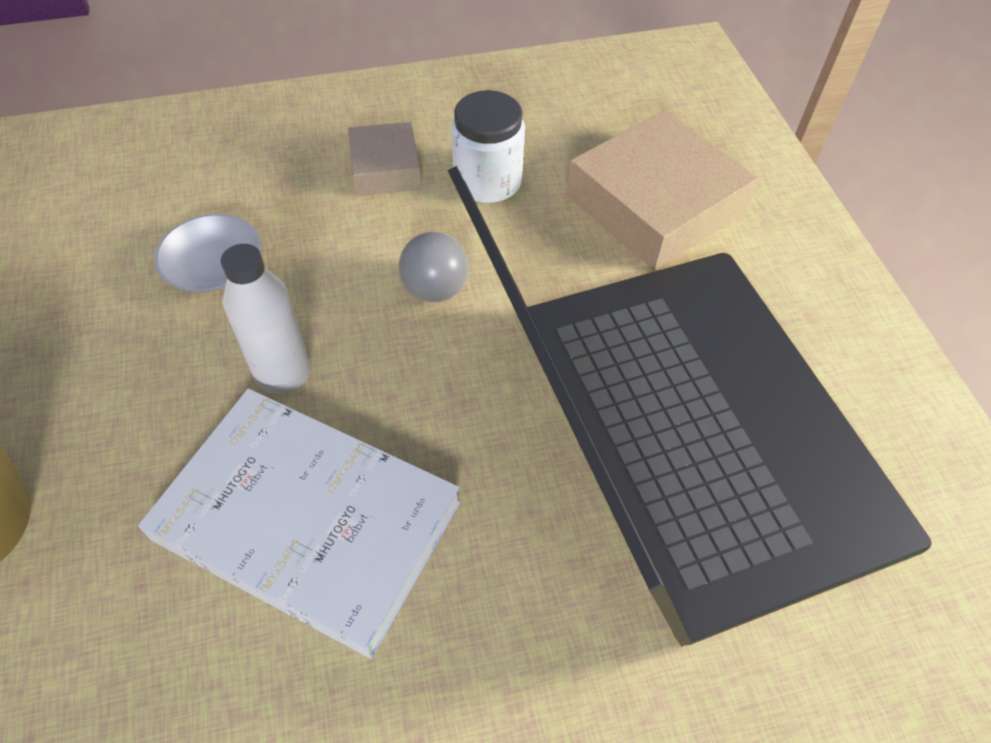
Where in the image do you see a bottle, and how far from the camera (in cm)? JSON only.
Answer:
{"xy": [263, 321], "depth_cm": 62.3}

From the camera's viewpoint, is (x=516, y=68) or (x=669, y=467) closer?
(x=669, y=467)

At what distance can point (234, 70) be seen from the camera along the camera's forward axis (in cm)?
234.9

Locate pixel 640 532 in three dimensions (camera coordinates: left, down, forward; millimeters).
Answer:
(-115, 128, 629)

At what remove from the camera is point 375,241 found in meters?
0.813

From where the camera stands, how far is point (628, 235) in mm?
802

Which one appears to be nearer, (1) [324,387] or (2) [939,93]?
(1) [324,387]

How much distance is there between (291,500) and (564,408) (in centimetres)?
26.4

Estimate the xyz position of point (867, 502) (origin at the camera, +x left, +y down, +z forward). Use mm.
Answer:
(-305, 107, 647)

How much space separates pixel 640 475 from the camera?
656mm

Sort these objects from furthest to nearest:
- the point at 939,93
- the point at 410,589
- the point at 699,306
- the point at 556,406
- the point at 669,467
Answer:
the point at 939,93 → the point at 699,306 → the point at 556,406 → the point at 669,467 → the point at 410,589

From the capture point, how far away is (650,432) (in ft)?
2.227

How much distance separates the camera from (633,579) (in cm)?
62.0

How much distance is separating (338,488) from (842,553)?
0.401 metres

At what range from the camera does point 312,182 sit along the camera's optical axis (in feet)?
2.819

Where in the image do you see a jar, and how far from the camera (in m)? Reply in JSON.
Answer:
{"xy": [489, 144], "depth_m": 0.778}

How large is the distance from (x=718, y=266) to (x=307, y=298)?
0.406 meters

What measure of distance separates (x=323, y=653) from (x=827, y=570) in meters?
0.390

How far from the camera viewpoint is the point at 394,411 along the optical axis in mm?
700
